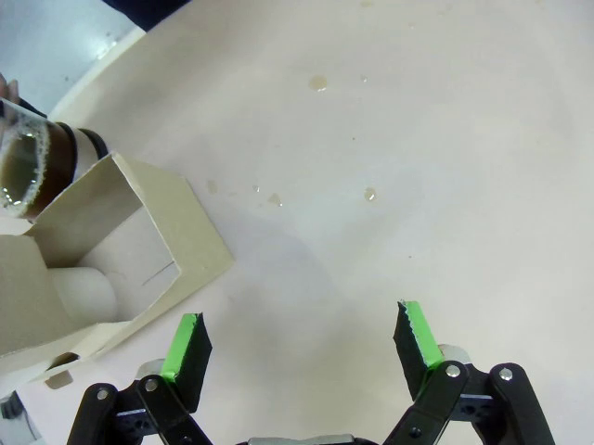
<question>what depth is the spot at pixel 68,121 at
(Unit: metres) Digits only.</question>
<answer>0.283</answer>
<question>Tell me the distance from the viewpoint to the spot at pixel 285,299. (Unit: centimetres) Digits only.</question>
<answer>24.4</answer>
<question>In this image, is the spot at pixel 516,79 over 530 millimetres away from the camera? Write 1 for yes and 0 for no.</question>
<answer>0</answer>
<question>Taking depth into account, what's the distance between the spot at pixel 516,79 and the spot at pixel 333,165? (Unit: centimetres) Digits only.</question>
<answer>18.5</answer>
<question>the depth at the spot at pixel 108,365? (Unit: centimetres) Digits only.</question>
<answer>25.9</answer>
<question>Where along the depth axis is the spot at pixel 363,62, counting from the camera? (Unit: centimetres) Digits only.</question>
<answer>24.8</answer>
